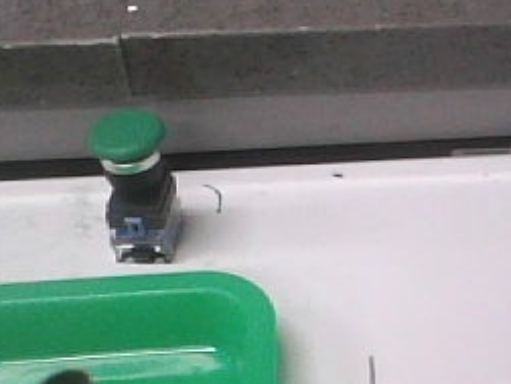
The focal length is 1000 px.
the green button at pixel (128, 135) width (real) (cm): 4
